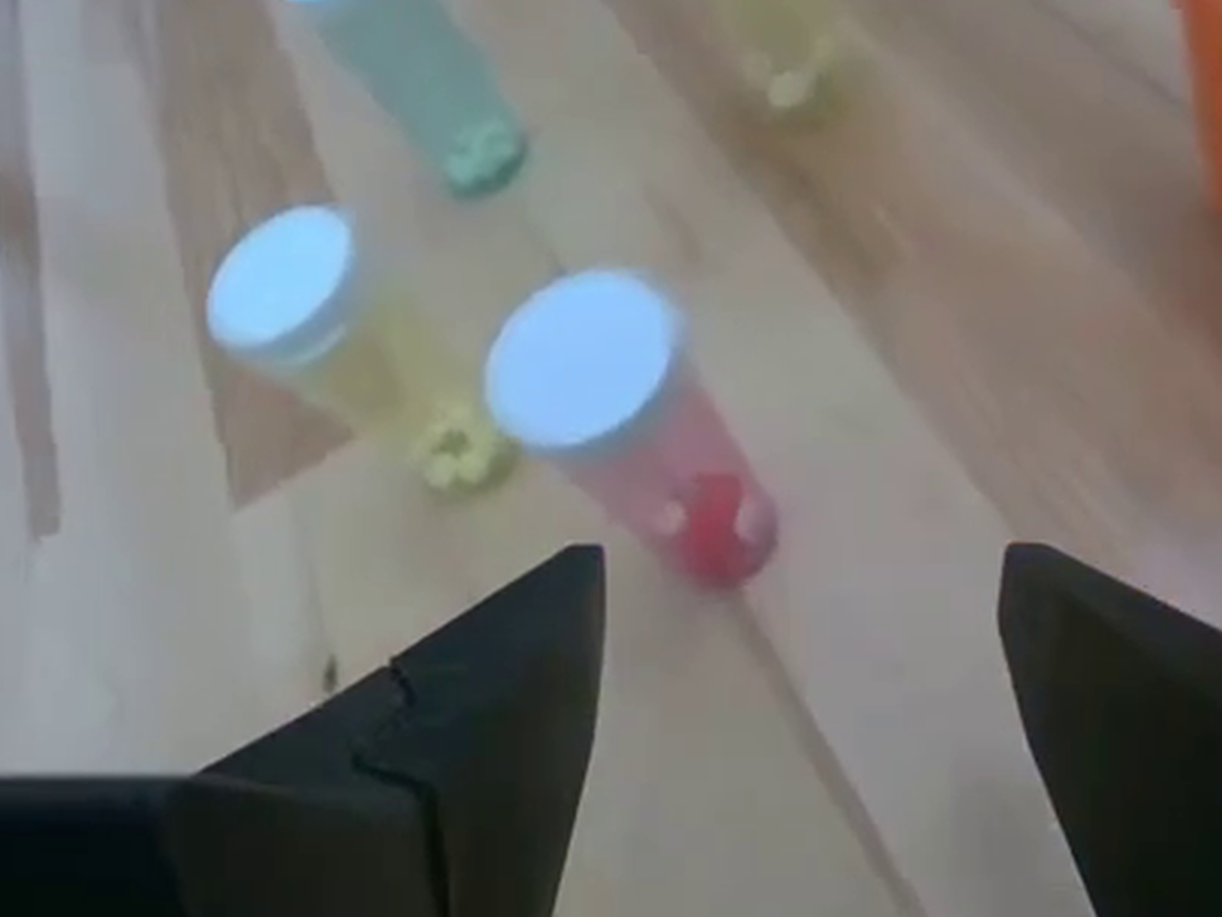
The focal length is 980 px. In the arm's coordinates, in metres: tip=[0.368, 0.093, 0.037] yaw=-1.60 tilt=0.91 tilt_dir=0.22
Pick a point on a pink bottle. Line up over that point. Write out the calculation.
Pink bottle: at (623, 423)
Spot straight below the gripper: (881, 689)
Gap right in the image ≈ -0.021 m
Gap up in the image ≈ 0.019 m
Image right, in the arm's axes = (cos(yaw), sin(yaw)) = (cos(-1.60), sin(-1.60)) = (-0.029, -1.000)
Image up, in the arm's axes = (-sin(yaw), cos(yaw)) = (1.000, -0.029)
Move = gap right * image right + gap up * image up = -0.021 * (-0.029, -1.000) + 0.019 * (1.000, -0.029) = (0.020, 0.020) m
Target = tip + move = (0.368, 0.093) + (0.020, 0.020) = (0.388, 0.113) m
Length of the move = sqrt(0.020^2 + 0.020^2) = 0.028 m
Lined up already (within 0.02 m)? 0.028 >= 0.02, so no
